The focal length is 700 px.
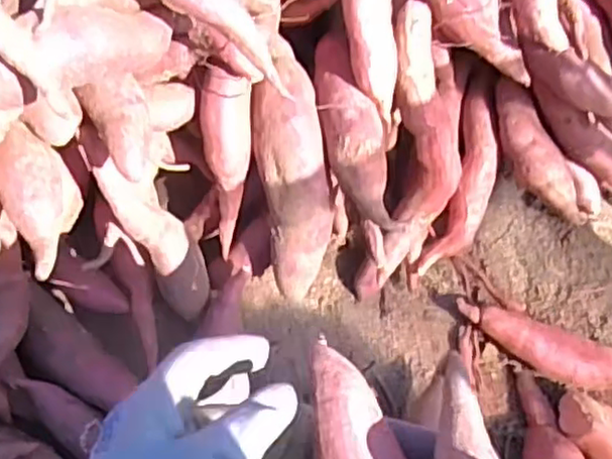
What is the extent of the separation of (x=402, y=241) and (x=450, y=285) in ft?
0.247

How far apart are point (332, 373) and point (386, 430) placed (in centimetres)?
3.6

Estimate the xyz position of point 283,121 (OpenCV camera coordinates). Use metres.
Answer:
(-0.016, -0.077, 0.499)

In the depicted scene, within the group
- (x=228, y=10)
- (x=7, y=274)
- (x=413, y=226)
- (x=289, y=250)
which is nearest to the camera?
(x=228, y=10)

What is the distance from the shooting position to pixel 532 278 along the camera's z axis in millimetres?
645

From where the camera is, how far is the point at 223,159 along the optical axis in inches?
20.26

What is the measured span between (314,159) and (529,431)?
0.296 m

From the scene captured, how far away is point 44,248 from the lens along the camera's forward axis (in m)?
0.404

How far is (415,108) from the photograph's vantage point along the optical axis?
53.7 centimetres

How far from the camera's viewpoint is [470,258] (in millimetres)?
644

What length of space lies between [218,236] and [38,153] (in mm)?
171

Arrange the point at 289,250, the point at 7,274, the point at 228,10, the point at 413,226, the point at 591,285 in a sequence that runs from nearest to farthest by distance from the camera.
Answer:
the point at 228,10, the point at 7,274, the point at 289,250, the point at 413,226, the point at 591,285

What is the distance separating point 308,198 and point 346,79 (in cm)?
9.5

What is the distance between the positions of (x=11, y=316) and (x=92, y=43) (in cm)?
20.3

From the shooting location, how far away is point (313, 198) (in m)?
0.503

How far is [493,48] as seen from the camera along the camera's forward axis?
550mm

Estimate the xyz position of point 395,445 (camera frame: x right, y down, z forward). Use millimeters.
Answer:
(41, 98, 319)

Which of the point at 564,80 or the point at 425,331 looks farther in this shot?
the point at 425,331

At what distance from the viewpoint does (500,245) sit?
65.3 cm

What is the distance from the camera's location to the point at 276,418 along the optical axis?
304 millimetres

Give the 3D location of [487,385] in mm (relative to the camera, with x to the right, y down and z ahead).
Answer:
(156, 134, 605)

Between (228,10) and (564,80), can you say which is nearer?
(228,10)

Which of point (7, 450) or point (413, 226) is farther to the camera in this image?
point (413, 226)
